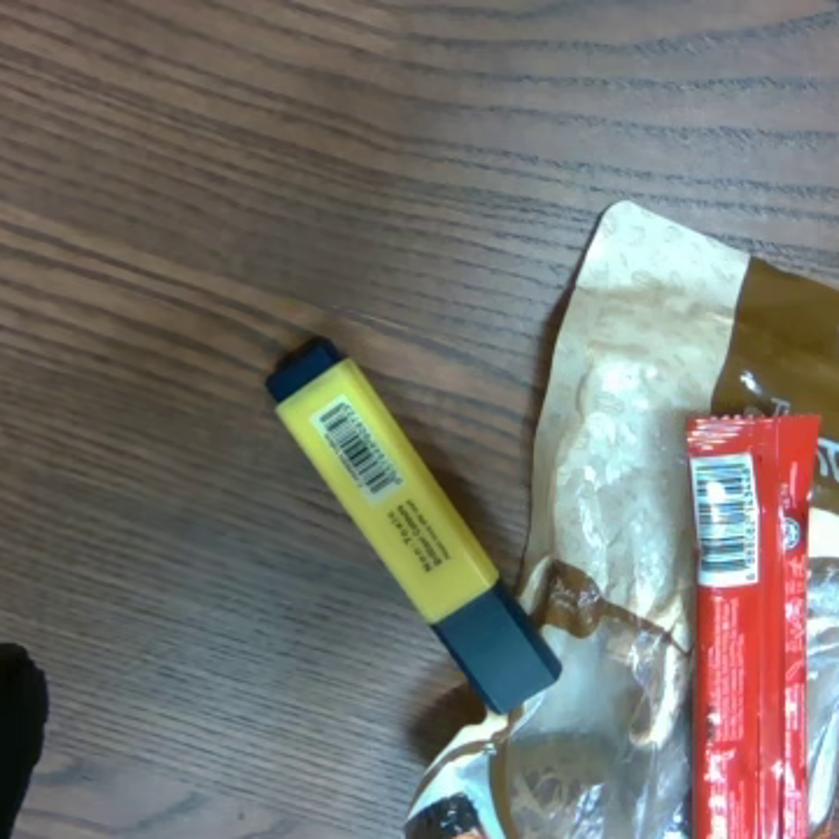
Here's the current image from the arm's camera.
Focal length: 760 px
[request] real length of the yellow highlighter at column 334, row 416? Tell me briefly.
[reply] Somewhere around 11.7 cm.
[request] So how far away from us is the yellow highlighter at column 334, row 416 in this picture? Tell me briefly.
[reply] The yellow highlighter at column 334, row 416 sits about 20.4 cm away.
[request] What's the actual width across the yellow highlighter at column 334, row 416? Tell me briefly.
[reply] Roughly 2.4 cm.
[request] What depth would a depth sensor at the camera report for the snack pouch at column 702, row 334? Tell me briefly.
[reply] I'd estimate 20.2 cm.
